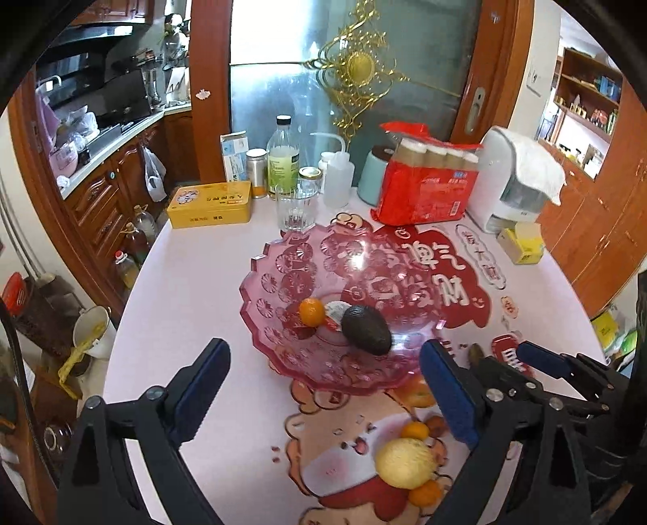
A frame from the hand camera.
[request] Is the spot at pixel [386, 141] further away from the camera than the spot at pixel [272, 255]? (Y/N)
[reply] Y
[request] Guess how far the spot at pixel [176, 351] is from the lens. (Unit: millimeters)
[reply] around 307 mm
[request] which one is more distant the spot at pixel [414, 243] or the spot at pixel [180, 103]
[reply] the spot at pixel [180, 103]
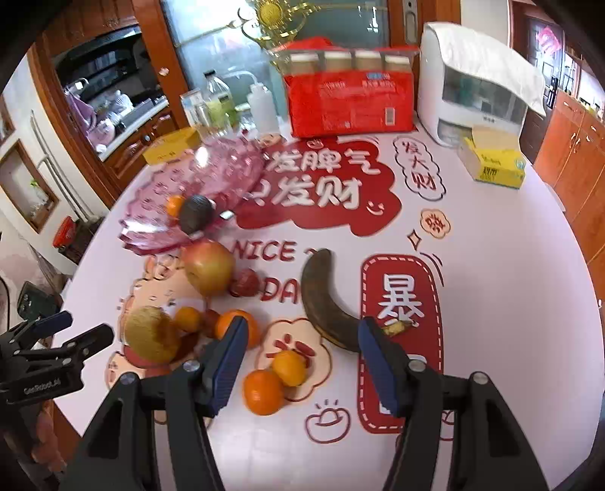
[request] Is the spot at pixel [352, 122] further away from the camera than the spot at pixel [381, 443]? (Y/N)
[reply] Y
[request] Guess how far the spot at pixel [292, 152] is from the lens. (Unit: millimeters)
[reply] around 445 mm
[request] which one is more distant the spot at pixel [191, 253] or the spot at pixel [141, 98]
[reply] the spot at pixel [141, 98]
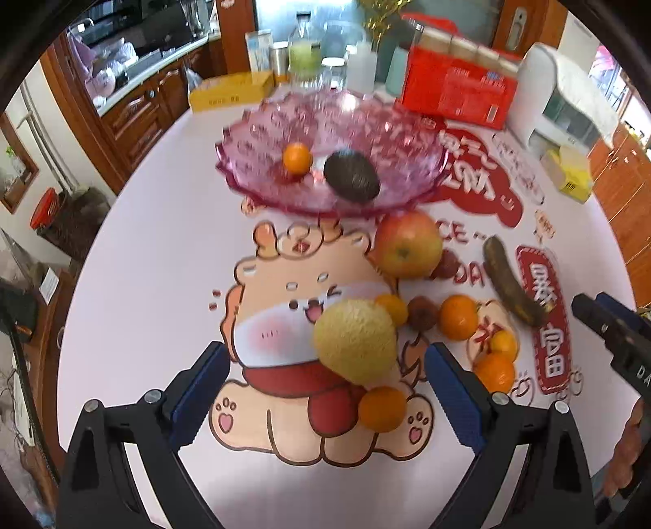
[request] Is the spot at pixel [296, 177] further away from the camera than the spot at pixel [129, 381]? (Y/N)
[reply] Y
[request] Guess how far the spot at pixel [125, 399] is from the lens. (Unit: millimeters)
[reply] around 187 mm
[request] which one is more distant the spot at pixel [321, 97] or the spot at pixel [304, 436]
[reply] the spot at pixel [321, 97]
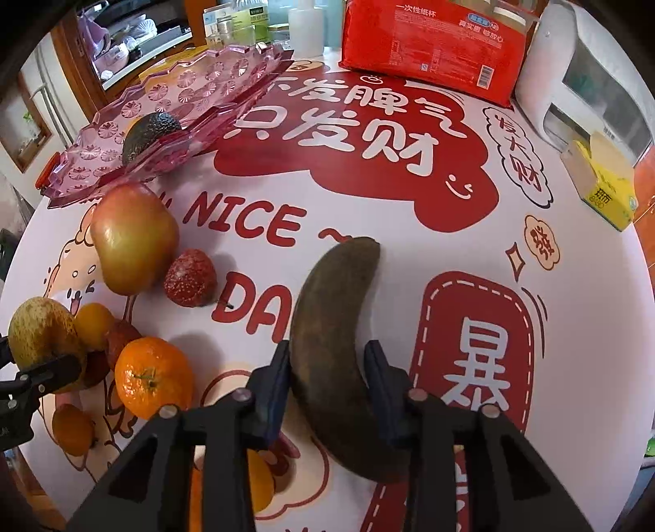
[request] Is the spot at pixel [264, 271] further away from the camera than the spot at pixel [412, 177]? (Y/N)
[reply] N
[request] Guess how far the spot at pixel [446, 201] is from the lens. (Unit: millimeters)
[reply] around 172 mm
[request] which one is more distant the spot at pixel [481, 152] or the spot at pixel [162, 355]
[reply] the spot at pixel [481, 152]
